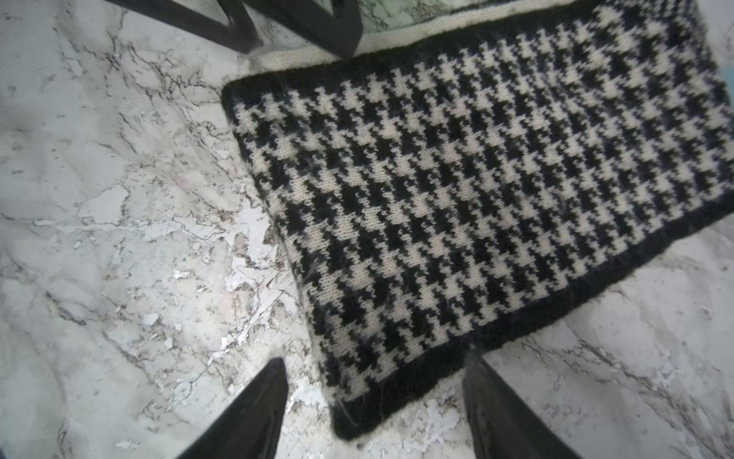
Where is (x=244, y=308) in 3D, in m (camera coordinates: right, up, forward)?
(-0.079, -0.047, 0.162)

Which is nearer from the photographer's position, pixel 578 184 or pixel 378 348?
pixel 378 348

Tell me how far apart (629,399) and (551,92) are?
21.5 cm

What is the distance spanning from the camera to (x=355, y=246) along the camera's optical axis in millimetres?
150

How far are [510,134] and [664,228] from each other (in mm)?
128

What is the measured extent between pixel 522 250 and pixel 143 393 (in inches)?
9.58

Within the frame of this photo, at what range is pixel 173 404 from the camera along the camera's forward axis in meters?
0.151

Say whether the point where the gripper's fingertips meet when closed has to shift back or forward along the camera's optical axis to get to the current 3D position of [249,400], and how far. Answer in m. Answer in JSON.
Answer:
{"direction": "back", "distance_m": 0.021}

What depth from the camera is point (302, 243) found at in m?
0.146

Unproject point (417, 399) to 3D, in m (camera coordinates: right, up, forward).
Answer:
(0.030, -0.098, 0.158)

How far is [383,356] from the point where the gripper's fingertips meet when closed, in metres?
0.059

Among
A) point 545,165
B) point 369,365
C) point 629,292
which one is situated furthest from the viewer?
point 629,292

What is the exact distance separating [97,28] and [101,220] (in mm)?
122

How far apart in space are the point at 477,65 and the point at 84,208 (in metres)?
0.265

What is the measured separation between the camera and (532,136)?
172 millimetres

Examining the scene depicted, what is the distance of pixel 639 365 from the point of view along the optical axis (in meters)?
0.191

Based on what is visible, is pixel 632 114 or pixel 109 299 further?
pixel 632 114

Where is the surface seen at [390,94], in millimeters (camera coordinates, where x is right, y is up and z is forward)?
(14, 79, 163)

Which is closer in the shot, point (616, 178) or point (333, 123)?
point (333, 123)

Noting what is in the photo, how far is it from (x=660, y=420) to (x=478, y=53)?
28.0cm

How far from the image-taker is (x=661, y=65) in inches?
7.21

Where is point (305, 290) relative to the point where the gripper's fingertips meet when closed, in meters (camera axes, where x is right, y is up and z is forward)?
(-0.037, 0.018, 0.051)

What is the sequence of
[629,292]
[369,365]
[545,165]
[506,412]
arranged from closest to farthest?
1. [506,412]
2. [369,365]
3. [545,165]
4. [629,292]

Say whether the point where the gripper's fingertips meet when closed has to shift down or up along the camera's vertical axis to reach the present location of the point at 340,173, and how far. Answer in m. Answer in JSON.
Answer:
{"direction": "up", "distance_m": 0.081}

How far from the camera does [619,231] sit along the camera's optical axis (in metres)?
0.175

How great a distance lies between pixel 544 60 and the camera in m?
0.178

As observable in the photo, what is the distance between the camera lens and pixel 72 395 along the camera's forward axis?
5.74 inches
